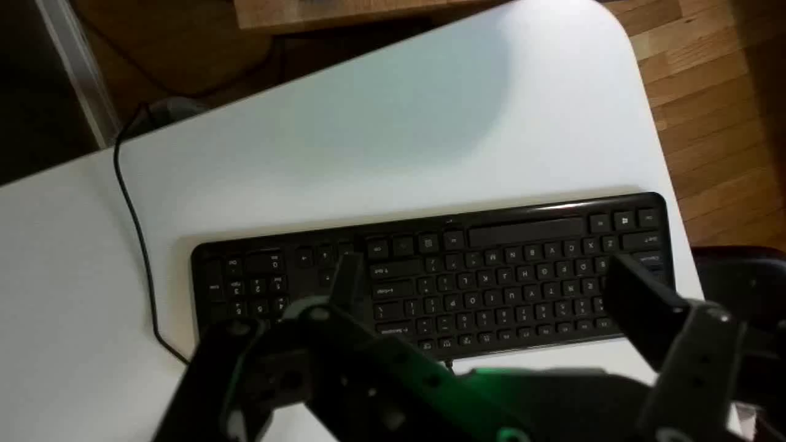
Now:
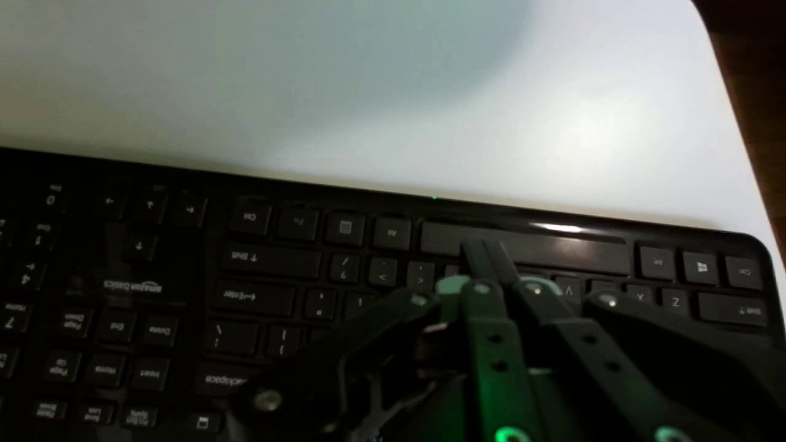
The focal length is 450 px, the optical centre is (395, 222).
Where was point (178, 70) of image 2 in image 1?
[305, 166]
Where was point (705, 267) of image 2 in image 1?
[626, 220]
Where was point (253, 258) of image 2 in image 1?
[386, 270]
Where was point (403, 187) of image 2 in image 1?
[452, 207]
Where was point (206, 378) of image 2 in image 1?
[381, 331]
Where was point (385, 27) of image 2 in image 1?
[420, 103]
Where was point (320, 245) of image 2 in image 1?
[417, 255]
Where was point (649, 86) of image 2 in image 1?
[593, 103]
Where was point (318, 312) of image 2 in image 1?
[425, 290]
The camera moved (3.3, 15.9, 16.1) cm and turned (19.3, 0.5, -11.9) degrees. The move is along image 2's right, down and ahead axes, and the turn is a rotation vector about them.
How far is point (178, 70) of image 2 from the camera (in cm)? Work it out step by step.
Same point in image 1: (305, 166)
Lens distortion: small
Corrected for the turn = (305, 166) rotated by (-19.3, -0.5, 11.9) degrees = (298, 300)
Parallax in y = 300 − 70 = 230 px
Pixels from centre = 300 − 222 = 78 px
Depth = (focal length × move down − pixels from centre × move ahead) ÷ parallax = (450 × 15.9 − 78 × 16.1) ÷ 230 = (7155 − 1255.8) ÷ 230 = 5899.2 ÷ 230 = 25.6 cm
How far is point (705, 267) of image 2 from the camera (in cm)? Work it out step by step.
Same point in image 1: (626, 220)
Lens distortion: small
Corrected for the turn = (626, 220) rotated by (-19.3, -0.5, 11.9) degrees = (617, 429)
Parallax in y = 429 − 267 = 162 px
Pixels from centre = 429 − 222 = 207 px
Depth = (focal length × move down − pixels from centre × move ahead) ÷ parallax = (450 × 15.9 − 207 × 16.1) ÷ 162 = (7155 − 3332.7) ÷ 162 = 3822.3 ÷ 162 = 23.6 cm
